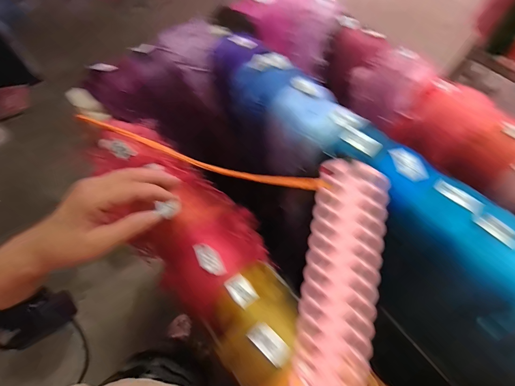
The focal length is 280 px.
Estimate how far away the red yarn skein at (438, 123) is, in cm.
40.7
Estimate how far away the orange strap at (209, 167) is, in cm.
36.9
